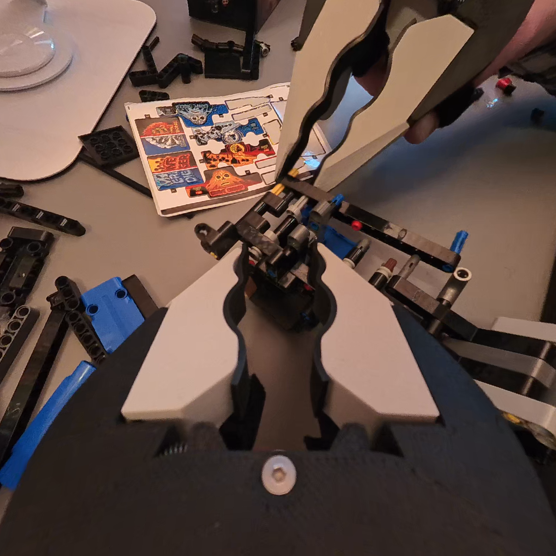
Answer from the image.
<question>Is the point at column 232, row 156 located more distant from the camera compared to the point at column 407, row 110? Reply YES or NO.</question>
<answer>YES</answer>
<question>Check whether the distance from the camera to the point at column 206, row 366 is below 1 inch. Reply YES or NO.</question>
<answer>NO</answer>
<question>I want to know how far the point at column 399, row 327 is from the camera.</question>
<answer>Around 3.3 inches</answer>
